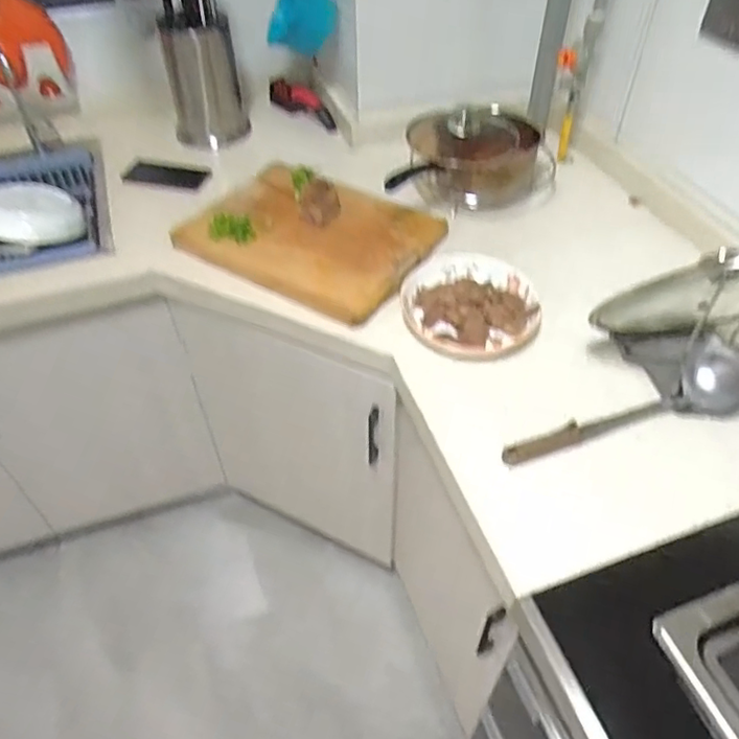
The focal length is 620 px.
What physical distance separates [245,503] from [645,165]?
1140mm

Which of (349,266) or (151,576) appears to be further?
(151,576)

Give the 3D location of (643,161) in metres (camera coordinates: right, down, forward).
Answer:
(0.499, -0.379, 1.107)

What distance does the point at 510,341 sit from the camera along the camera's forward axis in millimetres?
877

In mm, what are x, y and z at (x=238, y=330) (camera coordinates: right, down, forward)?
(-234, -70, 1105)

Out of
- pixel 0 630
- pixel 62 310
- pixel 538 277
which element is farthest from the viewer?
pixel 0 630

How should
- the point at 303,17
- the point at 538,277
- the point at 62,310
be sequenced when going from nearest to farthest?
1. the point at 538,277
2. the point at 62,310
3. the point at 303,17

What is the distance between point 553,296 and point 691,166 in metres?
0.344

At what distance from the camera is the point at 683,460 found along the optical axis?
29.69 inches

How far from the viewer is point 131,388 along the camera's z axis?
4.268 ft

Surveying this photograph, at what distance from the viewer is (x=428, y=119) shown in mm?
1075

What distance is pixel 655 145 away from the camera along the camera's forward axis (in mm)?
1073

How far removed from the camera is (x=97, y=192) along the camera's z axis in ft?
3.970

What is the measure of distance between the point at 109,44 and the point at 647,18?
1110 millimetres

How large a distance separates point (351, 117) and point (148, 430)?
32.00 inches

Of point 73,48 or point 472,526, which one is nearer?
point 472,526

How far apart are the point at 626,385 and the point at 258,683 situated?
1026 millimetres

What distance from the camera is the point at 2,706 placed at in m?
1.354

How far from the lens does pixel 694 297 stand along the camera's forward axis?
785mm

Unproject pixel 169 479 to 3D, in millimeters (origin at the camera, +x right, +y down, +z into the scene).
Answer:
(-475, 260, 1485)

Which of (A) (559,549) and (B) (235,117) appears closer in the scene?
(A) (559,549)

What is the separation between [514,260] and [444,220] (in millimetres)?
151

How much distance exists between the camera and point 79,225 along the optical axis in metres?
1.145
